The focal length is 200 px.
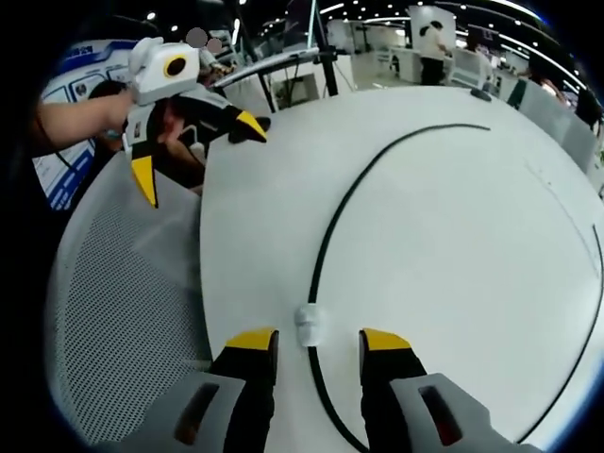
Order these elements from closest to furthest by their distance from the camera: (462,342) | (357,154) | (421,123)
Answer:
(462,342), (357,154), (421,123)

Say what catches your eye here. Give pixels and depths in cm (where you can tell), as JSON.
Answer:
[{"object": "gland", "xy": [310, 322], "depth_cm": 14.4}, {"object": "cable", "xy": [331, 226]}]

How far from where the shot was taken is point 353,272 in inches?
6.66

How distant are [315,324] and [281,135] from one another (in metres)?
0.337

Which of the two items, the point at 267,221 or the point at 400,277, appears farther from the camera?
the point at 267,221

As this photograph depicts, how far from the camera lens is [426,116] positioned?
32.0 cm

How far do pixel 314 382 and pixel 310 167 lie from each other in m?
0.252

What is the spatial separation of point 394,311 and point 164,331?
227mm

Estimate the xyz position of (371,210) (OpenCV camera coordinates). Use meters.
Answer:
(0.064, -0.025, 0.204)

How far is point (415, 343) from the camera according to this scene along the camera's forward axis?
0.401ft

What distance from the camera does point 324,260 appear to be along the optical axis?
0.594 feet

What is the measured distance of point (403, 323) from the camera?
5.30 inches

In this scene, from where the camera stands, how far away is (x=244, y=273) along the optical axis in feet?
0.622

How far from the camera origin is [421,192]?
205 mm

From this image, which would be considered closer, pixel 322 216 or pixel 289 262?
pixel 289 262

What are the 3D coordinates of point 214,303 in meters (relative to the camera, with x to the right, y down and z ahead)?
(-0.097, 0.069, 0.175)

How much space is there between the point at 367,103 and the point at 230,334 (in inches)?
20.17

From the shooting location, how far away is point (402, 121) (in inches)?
12.31
